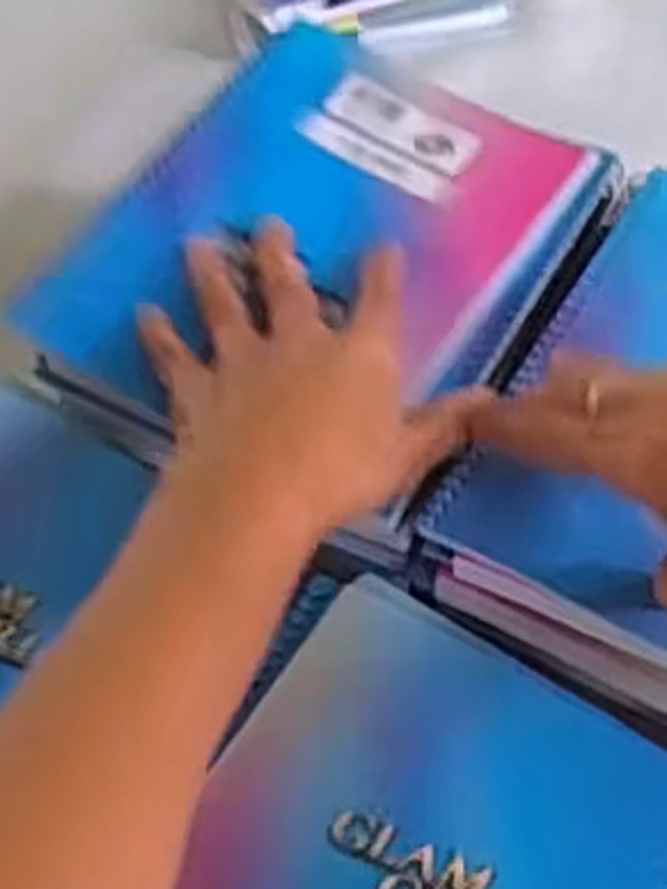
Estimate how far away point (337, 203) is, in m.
0.532
